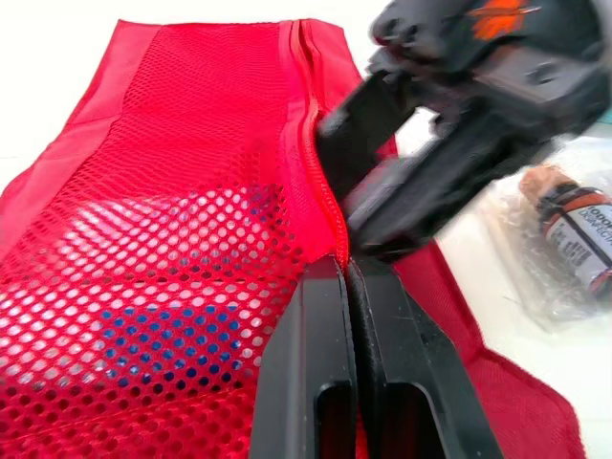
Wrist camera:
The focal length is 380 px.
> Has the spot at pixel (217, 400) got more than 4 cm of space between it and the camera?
yes
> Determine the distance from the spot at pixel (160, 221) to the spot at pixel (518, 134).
11.4 cm
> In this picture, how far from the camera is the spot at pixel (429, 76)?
10.8 cm
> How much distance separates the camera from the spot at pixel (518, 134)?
9.5 cm
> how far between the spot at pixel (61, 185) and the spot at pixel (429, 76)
15.0 cm
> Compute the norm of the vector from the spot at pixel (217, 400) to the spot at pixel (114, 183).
10.5 cm
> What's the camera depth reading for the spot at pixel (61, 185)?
15.8 cm
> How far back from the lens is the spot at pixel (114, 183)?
15.7 cm
